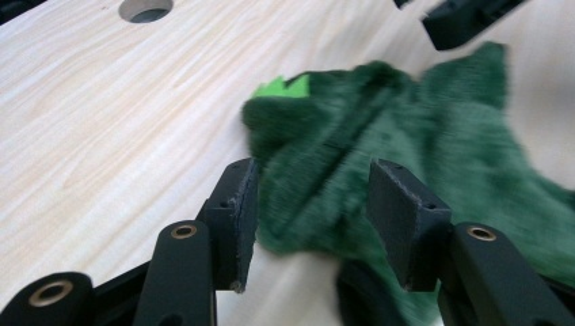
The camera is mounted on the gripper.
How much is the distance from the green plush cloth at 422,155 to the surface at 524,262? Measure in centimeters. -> around 10.2cm
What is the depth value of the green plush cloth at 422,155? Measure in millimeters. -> around 155mm
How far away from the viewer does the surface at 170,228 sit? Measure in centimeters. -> around 7.0cm
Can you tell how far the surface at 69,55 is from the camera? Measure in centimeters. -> around 24.3cm
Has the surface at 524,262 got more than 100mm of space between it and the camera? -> no
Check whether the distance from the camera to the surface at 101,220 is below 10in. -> yes
